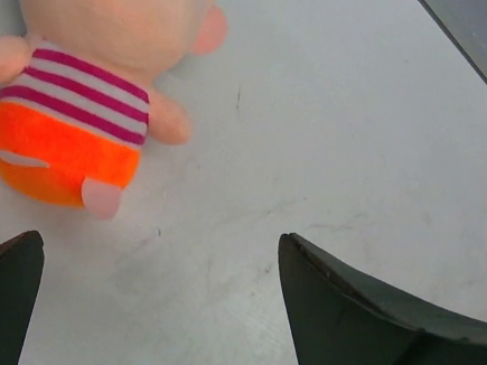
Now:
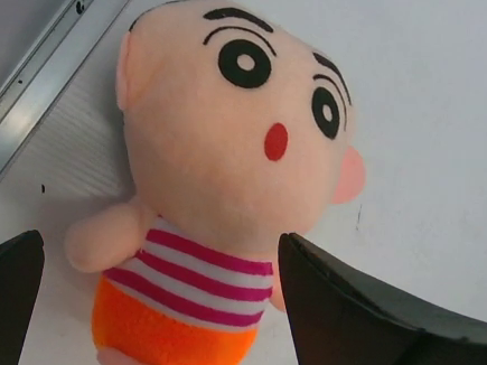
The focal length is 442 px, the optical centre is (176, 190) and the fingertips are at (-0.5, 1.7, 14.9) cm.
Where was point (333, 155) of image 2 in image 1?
out of view
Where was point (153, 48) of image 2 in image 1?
out of view
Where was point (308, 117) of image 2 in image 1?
out of view
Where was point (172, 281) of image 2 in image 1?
[56, 88]
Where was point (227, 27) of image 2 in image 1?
out of view
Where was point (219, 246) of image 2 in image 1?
[96, 60]
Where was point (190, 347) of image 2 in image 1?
[73, 147]
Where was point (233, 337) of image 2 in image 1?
[112, 146]
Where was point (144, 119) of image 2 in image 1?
out of view
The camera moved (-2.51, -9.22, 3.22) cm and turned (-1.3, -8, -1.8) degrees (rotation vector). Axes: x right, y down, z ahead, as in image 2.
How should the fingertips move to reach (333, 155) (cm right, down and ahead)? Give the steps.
In image 1: out of view, so can't triangulate
Depth by eye ≈ 18.5 cm
Right of the camera = (x - centre x) * depth / focal length = (333 - 176) * 18.5 / 442 = 6.6 cm
Down from the camera = (y - centre y) * depth / focal length = (155 - 190) * 18.5 / 442 = -1.5 cm
From the fingertips = (right, down, depth) - fingertips = (6.6, -1.5, 18.5) - (-0.5, 1.7, 14.9) = (7.1, -3.2, 3.6) cm
If I closed now, would that point be between the fingertips? no
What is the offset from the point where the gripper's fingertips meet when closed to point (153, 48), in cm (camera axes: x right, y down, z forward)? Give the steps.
In image 1: out of view, so can't triangulate
Depth by eye ≈ 17.2 cm
Right of the camera = (x - centre x) * depth / focal length = (153 - 176) * 17.2 / 442 = -0.9 cm
Down from the camera = (y - centre y) * depth / focal length = (48 - 190) * 17.2 / 442 = -5.5 cm
From the fingertips = (right, down, depth) - fingertips = (-0.9, -5.5, 17.2) - (-0.5, 1.7, 14.9) = (-0.4, -7.2, 2.3) cm
If I closed now, would that point be between the fingertips? no
